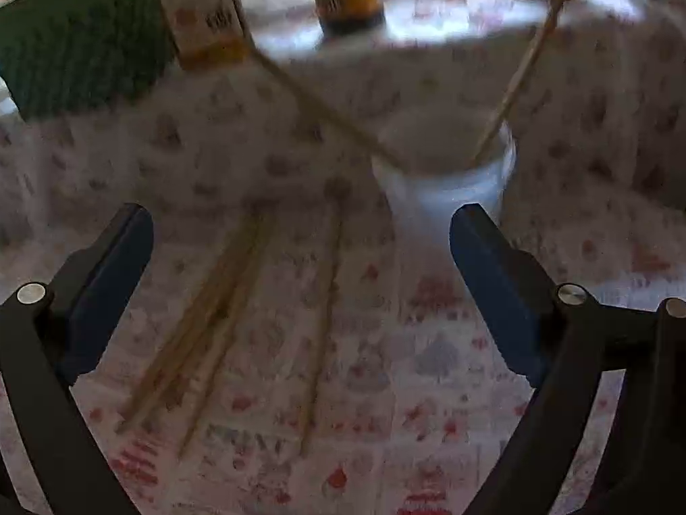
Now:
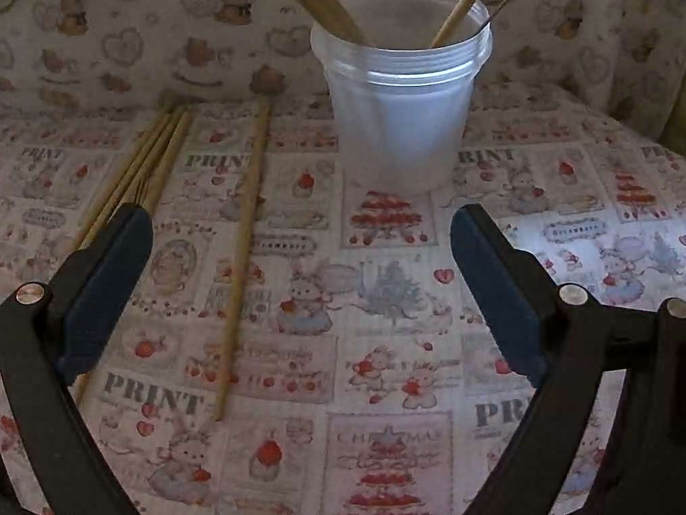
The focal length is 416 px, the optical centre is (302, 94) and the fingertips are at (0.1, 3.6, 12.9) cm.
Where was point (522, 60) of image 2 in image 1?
[554, 152]
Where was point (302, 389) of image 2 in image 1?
[365, 431]
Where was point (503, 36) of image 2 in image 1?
[536, 134]
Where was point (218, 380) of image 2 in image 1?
[300, 426]
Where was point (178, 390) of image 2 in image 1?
[267, 434]
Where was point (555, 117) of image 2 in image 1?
[583, 200]
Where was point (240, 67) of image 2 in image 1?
[314, 178]
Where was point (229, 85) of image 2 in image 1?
[307, 193]
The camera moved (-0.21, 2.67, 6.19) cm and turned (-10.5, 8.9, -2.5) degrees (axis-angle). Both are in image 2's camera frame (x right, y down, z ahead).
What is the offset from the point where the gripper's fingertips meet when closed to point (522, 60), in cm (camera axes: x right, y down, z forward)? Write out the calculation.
Same point in image 1: (554, 152)
Lens distortion: too large to triangulate
Depth ≈ 30.2 cm
Right of the camera ≈ 17.8 cm
Down from the camera ≈ -2.7 cm
Offset = (right, down, depth) − fingertips = (17.8, -2.7, 30.2) − (0.1, 3.6, 12.9) = (17.7, -6.3, 17.3) cm
If I closed now, would that point be between the fingertips? no
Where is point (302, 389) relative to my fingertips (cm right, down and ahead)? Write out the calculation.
Same point in image 1: (365, 431)
Lens distortion: too large to triangulate
Depth ≈ 15.1 cm
Right of the camera ≈ 0.0 cm
Down from the camera ≈ 13.2 cm
Offset = (right, down, depth) − fingertips = (0.0, 13.2, 15.1) − (0.1, 3.6, 12.9) = (-0.1, 9.6, 2.2) cm
If I closed now, would that point be between the fingertips? no
